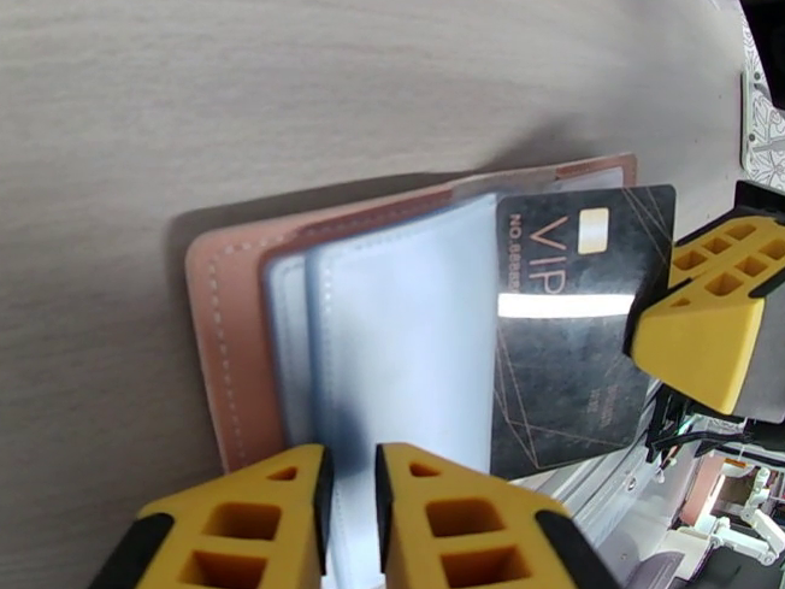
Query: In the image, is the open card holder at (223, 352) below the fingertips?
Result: No.
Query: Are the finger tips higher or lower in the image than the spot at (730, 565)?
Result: Higher.
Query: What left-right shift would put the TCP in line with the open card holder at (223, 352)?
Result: Left by 2 centimetres.
